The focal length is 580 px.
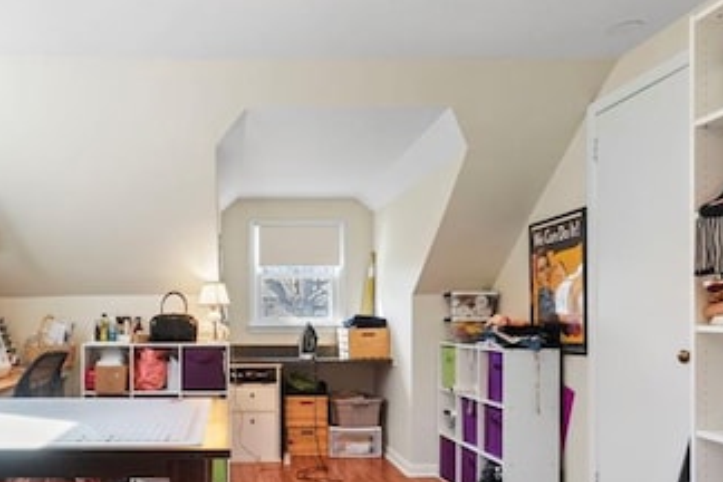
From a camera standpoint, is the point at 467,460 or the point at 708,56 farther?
the point at 467,460

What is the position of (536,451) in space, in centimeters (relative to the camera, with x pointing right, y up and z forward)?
(93, -119, 333)

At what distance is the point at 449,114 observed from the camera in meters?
3.40

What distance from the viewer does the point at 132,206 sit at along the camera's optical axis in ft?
11.4

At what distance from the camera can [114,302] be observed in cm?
393

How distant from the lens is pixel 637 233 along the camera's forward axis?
9.67ft

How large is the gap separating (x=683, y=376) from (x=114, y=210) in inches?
120

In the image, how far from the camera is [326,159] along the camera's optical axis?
414cm

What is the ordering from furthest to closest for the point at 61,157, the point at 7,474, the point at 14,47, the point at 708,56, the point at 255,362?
the point at 255,362 > the point at 61,157 > the point at 14,47 > the point at 708,56 > the point at 7,474

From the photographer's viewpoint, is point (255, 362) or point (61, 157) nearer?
point (61, 157)

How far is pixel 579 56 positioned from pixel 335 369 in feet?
9.63

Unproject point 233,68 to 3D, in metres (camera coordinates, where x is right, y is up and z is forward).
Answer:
(-0.67, 0.84, 2.96)

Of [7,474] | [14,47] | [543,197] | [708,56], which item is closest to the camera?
[7,474]

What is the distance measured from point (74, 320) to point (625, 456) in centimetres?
345

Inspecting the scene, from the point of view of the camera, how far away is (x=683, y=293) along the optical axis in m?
2.67

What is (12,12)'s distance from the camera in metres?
2.29

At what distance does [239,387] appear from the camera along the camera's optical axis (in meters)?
4.24

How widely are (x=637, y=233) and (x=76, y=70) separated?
108 inches

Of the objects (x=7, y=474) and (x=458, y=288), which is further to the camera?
(x=458, y=288)

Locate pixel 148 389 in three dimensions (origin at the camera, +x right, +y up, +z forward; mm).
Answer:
(-1412, -977, 3518)

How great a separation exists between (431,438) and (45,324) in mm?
2877

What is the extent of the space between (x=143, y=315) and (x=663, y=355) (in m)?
3.10

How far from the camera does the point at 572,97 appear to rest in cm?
335
